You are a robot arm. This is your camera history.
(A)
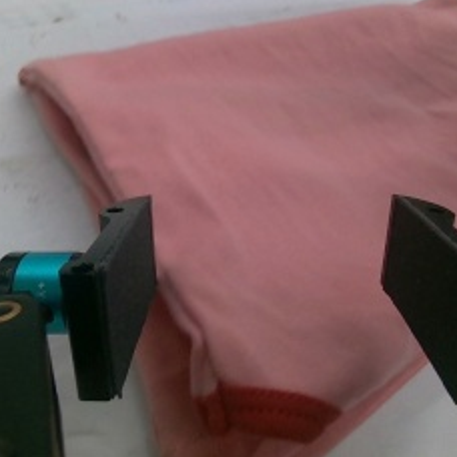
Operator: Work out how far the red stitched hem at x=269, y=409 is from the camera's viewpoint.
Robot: The picture puts the red stitched hem at x=269, y=409 at a depth of 9.9 centimeters.
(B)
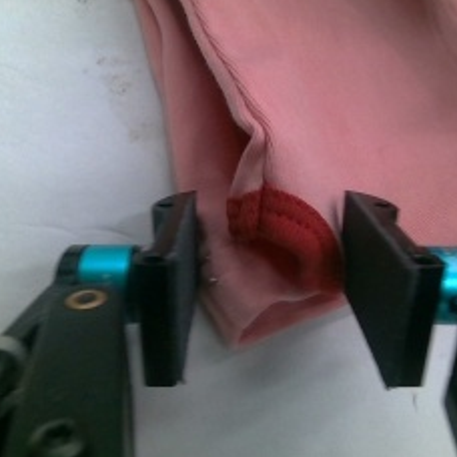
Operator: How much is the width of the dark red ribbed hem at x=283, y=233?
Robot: Edge to edge, the dark red ribbed hem at x=283, y=233 spans 1.6 centimeters.
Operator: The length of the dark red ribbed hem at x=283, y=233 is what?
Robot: Physically, the dark red ribbed hem at x=283, y=233 is about 3.0 centimeters in length.
